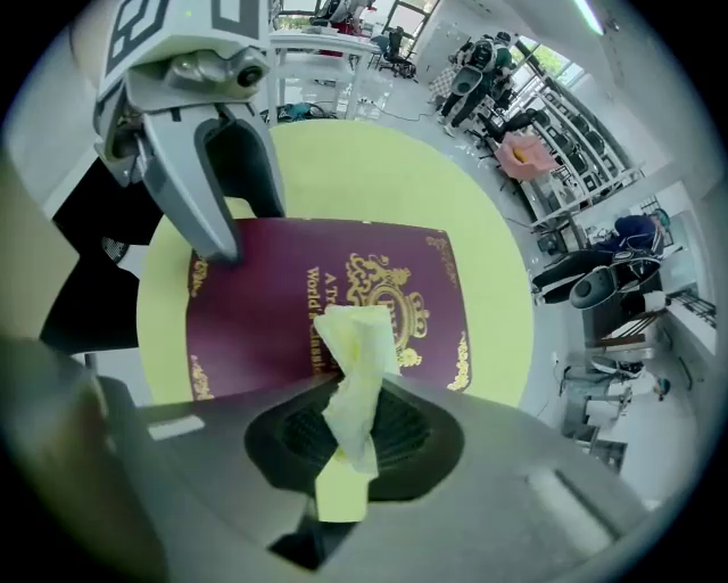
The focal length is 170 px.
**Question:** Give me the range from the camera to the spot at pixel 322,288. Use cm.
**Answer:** about 11.2 centimetres

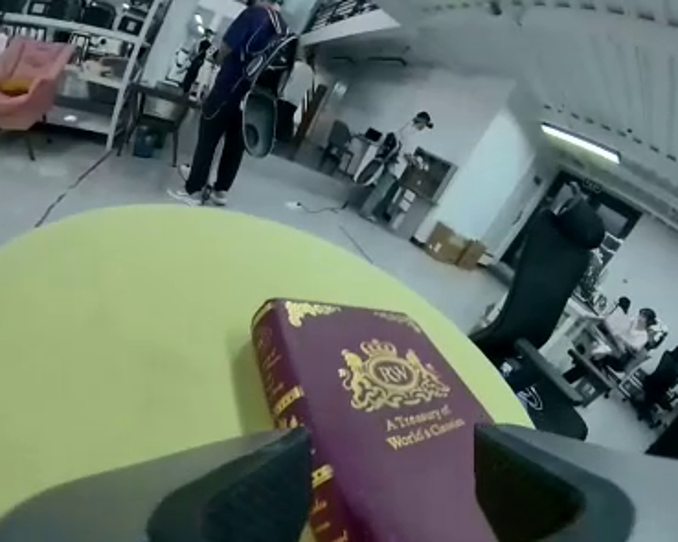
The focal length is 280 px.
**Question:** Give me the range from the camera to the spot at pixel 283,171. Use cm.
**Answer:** about 352.0 centimetres

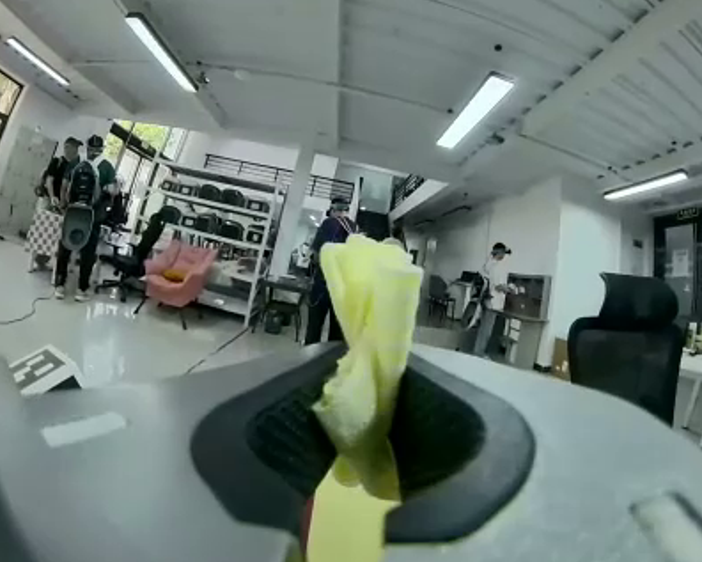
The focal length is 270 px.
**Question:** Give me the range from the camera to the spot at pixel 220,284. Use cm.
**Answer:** about 386.5 centimetres

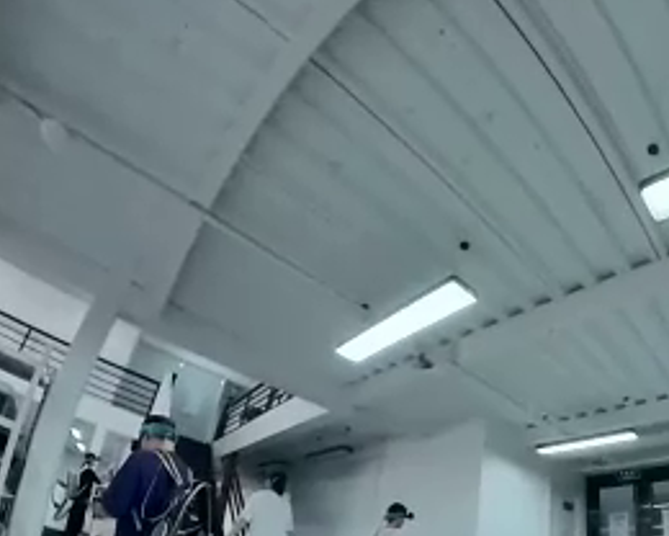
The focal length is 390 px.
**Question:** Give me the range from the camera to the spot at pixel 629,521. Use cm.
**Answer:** about 282.5 centimetres

